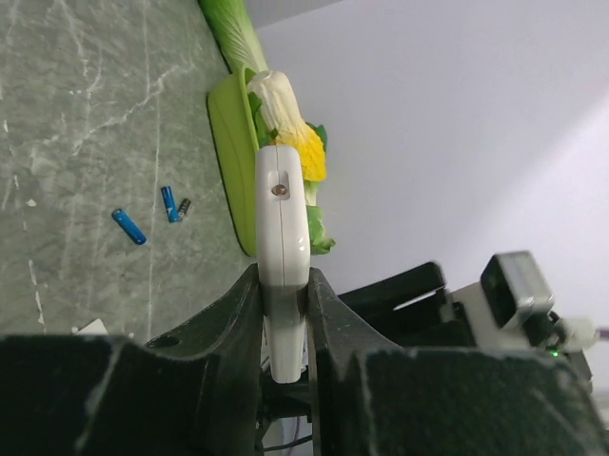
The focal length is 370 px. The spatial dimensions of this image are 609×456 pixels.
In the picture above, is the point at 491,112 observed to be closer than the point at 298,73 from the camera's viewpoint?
Yes

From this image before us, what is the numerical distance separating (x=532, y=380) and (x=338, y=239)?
2.696ft

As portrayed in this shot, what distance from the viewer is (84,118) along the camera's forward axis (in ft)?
1.117

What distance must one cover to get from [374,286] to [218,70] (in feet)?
1.969

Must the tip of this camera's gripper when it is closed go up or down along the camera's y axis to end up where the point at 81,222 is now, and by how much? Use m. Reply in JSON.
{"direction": "up", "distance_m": 0.024}

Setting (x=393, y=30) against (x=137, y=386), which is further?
(x=393, y=30)

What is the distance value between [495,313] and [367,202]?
60.0 centimetres

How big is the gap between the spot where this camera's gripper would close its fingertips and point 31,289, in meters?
0.214

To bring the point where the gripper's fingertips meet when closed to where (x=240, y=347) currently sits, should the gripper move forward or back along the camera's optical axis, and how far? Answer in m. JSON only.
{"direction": "back", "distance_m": 0.077}

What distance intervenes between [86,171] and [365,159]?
621 mm

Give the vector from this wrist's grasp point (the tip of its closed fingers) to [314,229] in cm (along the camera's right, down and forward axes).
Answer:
(2.5, -1.9, 49.7)

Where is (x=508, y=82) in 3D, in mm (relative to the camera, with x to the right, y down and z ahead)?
(439, -317, 788)

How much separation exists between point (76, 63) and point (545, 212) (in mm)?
856

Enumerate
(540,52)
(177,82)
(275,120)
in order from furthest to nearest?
(540,52) > (275,120) > (177,82)

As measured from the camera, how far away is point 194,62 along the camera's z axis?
2.018ft

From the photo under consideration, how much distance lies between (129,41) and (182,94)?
0.112 metres

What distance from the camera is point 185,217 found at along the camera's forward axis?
1.580 feet

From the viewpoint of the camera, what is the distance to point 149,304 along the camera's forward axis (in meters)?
0.377

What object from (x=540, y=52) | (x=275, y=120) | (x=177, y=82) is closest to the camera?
(x=177, y=82)

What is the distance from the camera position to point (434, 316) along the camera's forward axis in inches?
10.77

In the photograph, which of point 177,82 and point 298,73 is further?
point 298,73

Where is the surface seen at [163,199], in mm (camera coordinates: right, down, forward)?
(-166, -36, 440)

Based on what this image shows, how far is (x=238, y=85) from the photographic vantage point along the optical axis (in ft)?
1.937

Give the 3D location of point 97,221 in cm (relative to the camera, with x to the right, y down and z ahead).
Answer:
(-18.4, -0.8, 33.0)

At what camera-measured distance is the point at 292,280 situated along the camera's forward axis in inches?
4.84

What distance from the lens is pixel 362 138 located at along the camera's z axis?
84.3cm

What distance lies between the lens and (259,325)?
8.7 cm
